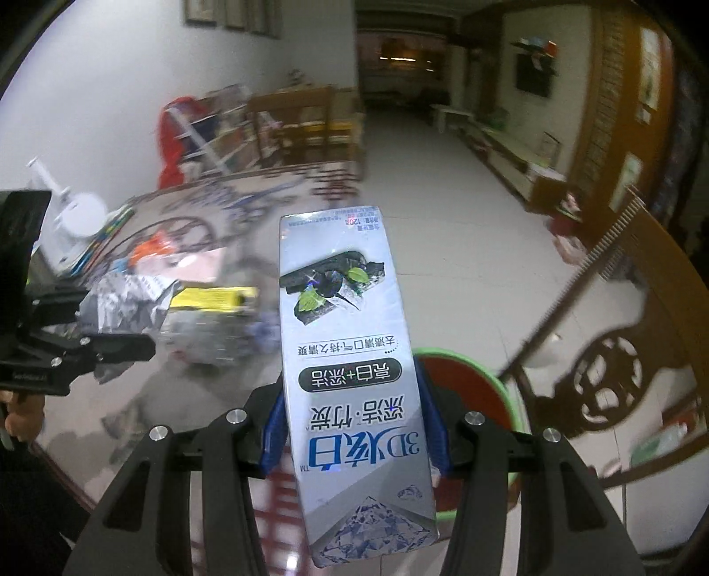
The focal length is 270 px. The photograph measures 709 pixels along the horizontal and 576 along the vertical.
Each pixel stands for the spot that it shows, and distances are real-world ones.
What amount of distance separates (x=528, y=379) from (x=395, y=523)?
608mm

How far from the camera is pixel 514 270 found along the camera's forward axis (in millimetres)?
1475

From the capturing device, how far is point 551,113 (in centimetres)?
164.8

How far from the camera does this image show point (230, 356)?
303 millimetres

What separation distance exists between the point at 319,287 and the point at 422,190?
7.575 ft

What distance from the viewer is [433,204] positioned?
1.98 meters

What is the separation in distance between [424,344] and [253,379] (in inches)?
38.59

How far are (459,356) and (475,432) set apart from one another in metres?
0.34

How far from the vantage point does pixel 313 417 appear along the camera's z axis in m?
0.09

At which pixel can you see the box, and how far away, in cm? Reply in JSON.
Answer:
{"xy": [350, 355], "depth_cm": 9.5}

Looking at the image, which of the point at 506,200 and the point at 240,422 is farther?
the point at 506,200

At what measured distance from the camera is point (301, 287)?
10.4cm

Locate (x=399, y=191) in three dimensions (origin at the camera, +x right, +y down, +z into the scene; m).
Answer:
(0.371, -0.889, 2.127)

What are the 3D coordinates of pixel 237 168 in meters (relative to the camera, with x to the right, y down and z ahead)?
(-0.623, -0.690, 1.233)

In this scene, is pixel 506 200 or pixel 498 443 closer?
pixel 498 443

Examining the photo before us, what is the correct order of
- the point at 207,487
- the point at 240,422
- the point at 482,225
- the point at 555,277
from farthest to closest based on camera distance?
the point at 482,225 → the point at 555,277 → the point at 240,422 → the point at 207,487

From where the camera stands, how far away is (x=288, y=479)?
20.9 cm

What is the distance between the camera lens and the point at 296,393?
8.9 centimetres
